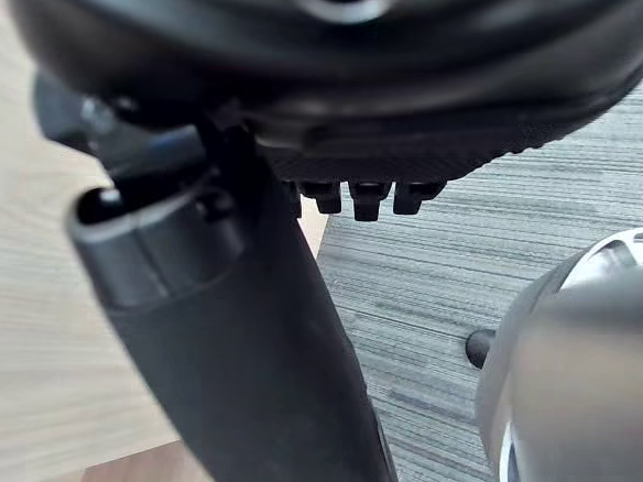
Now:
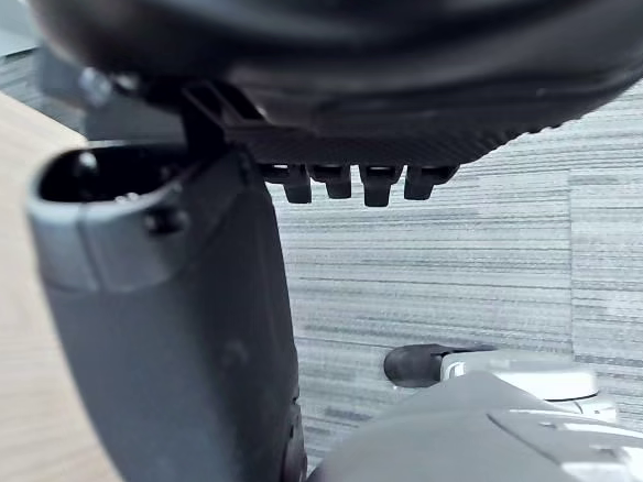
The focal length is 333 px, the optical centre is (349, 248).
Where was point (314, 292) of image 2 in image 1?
[392, 270]
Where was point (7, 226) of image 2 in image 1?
hidden
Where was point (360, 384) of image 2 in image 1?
[431, 373]
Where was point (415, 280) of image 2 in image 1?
[509, 274]
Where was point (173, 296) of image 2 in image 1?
moved
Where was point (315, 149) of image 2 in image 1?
on the gripper
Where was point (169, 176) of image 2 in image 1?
on the gripper
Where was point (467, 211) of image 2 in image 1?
[582, 208]
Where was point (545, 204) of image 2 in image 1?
out of view
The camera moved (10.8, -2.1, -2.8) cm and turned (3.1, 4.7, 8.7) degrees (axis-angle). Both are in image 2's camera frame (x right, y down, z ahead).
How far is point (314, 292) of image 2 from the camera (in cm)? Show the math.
In image 1: (392, 270)
Lens distortion: small
Corrected for the turn = (392, 270) rotated by (-3.1, -4.7, -8.7) degrees = (369, 283)
Shift in x = 369 − 314 = 55 px
Pixels from centre = 369 − 349 = 20 px
Depth = (focal length × move right − pixels from centre × move ahead) ÷ shift = (333 × 10.8 − 20 × (-2.8)) ÷ 55 = (3596.4 − (-56)) ÷ 55 = 3652.4 ÷ 55 = 66.4 cm
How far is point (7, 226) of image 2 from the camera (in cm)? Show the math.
In image 1: hidden, so can't triangulate
Depth by eye ≈ 32.6 cm
